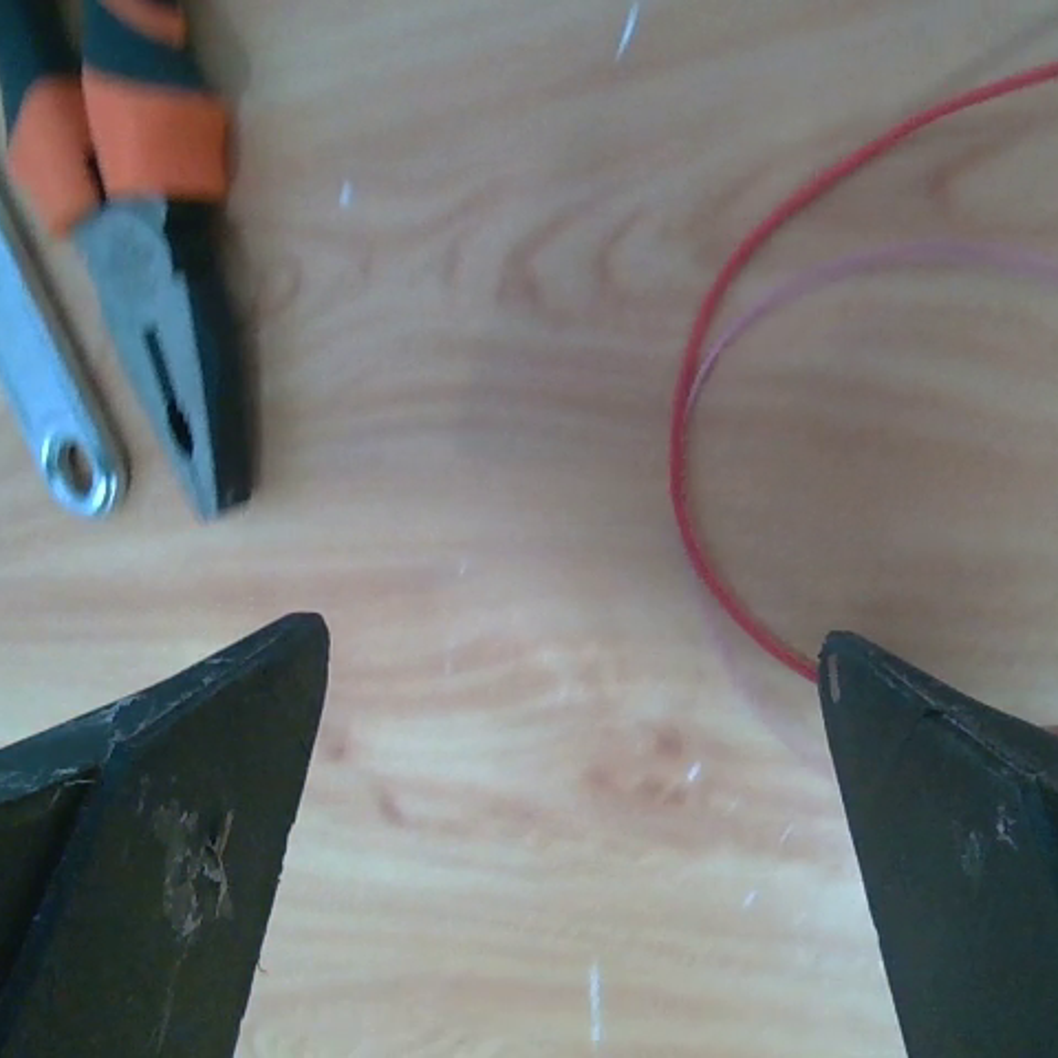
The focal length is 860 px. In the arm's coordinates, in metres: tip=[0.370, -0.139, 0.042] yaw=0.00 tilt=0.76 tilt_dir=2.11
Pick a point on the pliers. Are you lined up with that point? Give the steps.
Pliers: pixel (115, 126)
Going straight down, the gripper lands at: (620, 607)
Error right in the picture: about -0.098 m
Error up in the picture: about 0.090 m
Picture right, in the arm's axes = (cos(yaw), sin(yaw)) = (cos(0.00), sin(0.00)) = (1.000, 0.000)
Picture up, in the arm's axes = (-sin(yaw), cos(yaw)) = (0.000, 1.000)
Move = error right * picture right + error up * picture up = -0.098 * (1.000, 0.000) + 0.090 * (0.000, 1.000) = (-0.098, 0.090) m
New position = tip + move = (0.370, -0.139) + (-0.098, 0.090) = (0.272, -0.049) m
Length of the move = sqrt((-0.098)^2 + 0.090^2) = 0.133 m
Lined up (within 0.02 m)? 0.133 >= 0.02, so no
